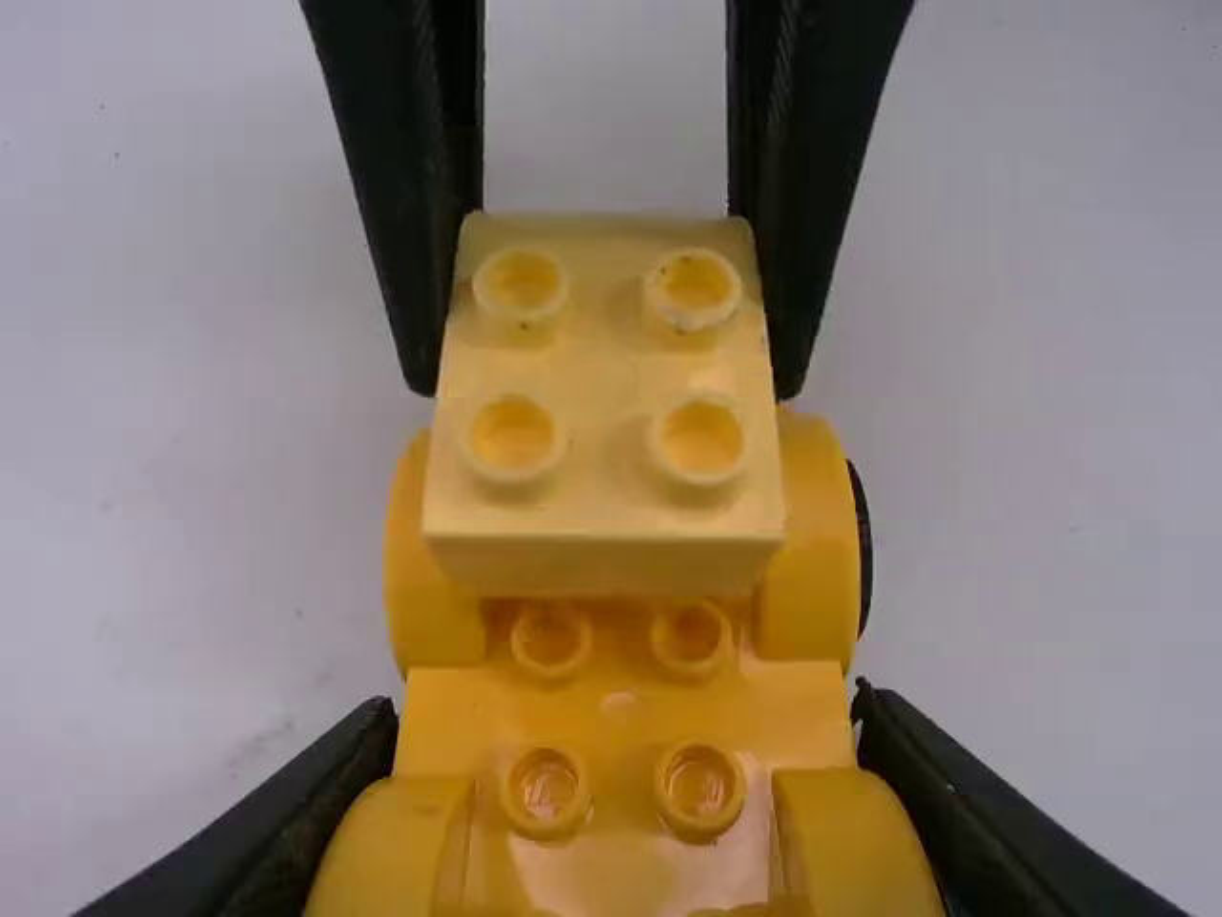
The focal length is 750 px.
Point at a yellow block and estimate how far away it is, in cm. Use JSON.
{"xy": [604, 463], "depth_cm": 6.7}
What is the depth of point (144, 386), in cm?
14.3
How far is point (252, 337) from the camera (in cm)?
15.0
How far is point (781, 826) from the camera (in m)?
0.075
